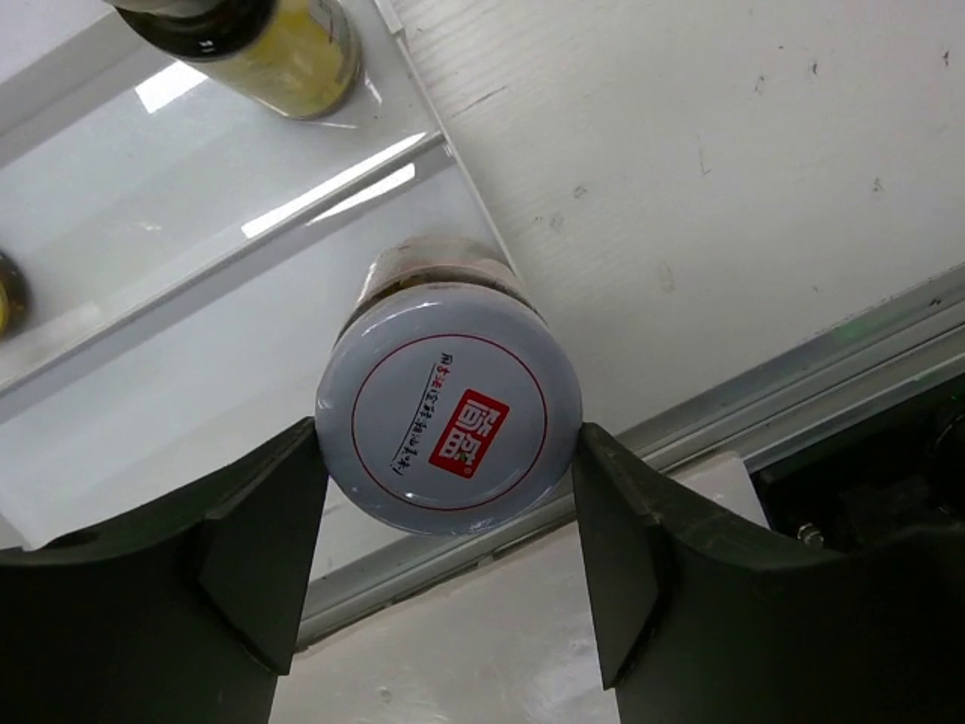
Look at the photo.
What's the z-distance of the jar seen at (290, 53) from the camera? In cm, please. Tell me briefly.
The estimated depth of the jar seen at (290, 53) from the camera is 14 centimeters.

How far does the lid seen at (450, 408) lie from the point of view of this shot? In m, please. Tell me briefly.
The depth of the lid seen at (450, 408) is 0.13 meters.

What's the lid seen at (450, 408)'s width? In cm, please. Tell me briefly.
For the lid seen at (450, 408), the width is 6 centimeters.

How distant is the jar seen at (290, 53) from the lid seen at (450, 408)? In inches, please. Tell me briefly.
The lid seen at (450, 408) and the jar seen at (290, 53) are 4 inches apart.

